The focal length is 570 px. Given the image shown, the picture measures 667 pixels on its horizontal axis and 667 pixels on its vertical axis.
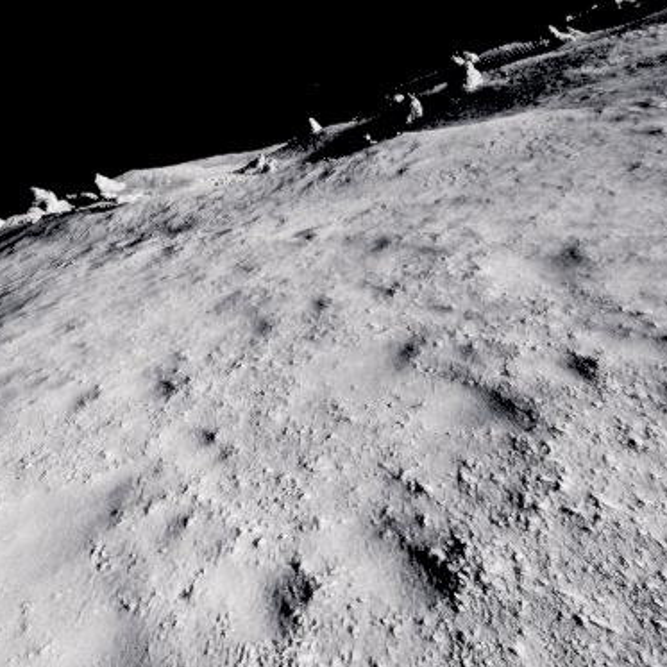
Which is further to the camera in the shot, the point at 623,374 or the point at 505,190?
the point at 505,190

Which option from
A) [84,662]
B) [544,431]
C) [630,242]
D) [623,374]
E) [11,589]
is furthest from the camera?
[630,242]

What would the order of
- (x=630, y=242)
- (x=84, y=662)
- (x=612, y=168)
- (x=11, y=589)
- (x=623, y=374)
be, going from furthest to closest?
(x=612, y=168), (x=630, y=242), (x=623, y=374), (x=11, y=589), (x=84, y=662)

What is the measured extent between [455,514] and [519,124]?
23.1 m

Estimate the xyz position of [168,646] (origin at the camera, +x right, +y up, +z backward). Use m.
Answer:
(-1.15, -2.14, -3.94)

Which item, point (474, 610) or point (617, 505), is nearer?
point (474, 610)

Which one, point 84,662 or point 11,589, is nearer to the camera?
point 84,662

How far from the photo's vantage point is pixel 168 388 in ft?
23.9

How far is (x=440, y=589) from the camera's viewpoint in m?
4.28

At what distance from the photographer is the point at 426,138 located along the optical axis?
27479 millimetres

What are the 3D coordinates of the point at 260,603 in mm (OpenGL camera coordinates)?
(-563, -1953, -4266)

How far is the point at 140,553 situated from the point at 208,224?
64.2 feet

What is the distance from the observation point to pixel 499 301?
8660 mm

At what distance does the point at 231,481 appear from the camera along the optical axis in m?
5.53

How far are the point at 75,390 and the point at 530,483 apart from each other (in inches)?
219

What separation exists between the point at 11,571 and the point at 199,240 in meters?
15.1

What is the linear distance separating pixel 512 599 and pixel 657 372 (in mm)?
3332

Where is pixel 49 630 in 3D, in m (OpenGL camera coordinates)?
(-2.11, -2.18, -4.10)

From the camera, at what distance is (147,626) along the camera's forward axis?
4.09 meters

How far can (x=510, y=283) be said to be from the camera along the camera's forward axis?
365 inches

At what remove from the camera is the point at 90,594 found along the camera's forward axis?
4.36 meters

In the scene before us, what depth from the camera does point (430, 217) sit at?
14516mm

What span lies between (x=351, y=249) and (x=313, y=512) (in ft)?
28.1
